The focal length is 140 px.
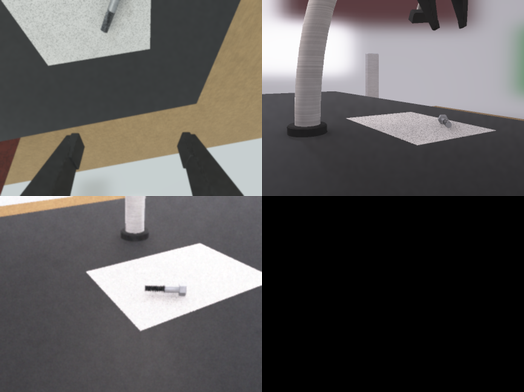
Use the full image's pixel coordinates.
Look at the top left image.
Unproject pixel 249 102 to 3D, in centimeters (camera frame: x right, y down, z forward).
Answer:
(190.8, 7.0, 228.4)

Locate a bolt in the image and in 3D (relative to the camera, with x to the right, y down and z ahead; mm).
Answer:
(109, 15), at (-39, -151, 258)

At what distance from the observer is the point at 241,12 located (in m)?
1.083

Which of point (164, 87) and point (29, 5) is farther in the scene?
point (164, 87)

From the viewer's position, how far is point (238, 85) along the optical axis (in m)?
1.862

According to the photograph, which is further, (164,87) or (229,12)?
(164,87)

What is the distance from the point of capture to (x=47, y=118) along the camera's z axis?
52.7 cm

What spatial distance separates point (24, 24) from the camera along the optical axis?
268 mm

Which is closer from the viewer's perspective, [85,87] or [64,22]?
[64,22]

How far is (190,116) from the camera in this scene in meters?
2.402

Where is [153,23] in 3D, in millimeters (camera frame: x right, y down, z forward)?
(49, -160, 301)

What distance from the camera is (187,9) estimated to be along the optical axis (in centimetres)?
28.8

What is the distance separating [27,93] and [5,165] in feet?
5.415

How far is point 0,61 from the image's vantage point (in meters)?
0.320

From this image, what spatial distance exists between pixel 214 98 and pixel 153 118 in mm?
933

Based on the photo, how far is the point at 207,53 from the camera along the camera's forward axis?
387mm

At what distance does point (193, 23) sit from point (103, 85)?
28.0cm

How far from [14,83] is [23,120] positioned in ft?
0.660
